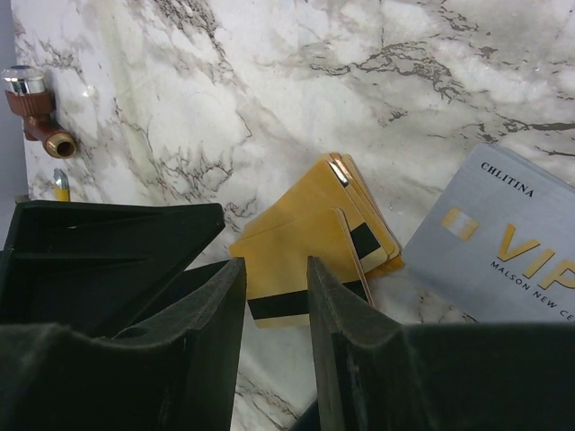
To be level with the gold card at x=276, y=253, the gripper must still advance 3 centimetres.
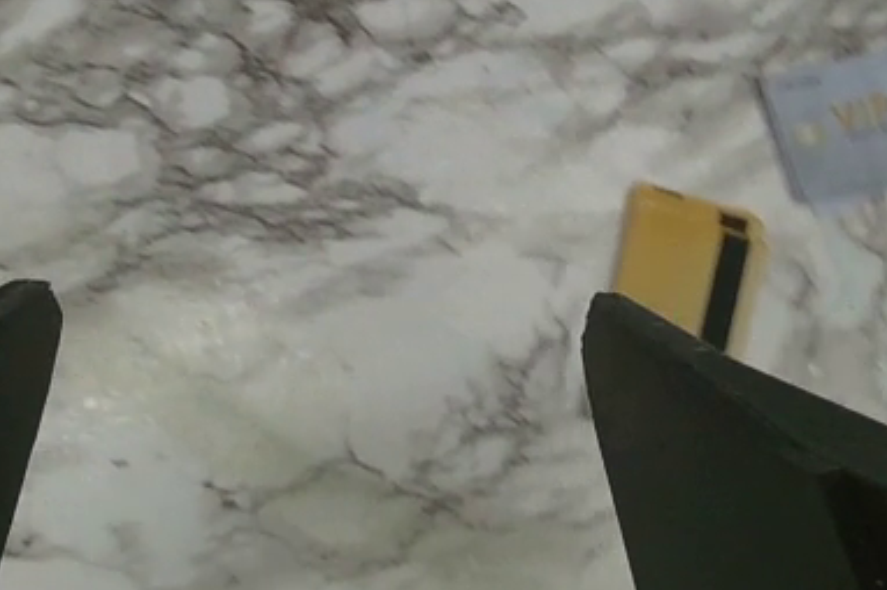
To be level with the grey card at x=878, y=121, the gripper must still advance 18 centimetres.
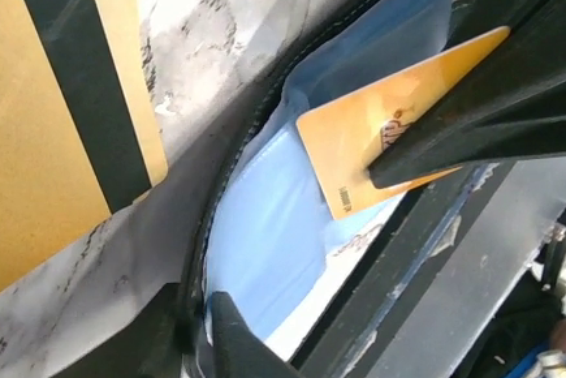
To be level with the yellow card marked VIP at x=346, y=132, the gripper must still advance 4 centimetres.
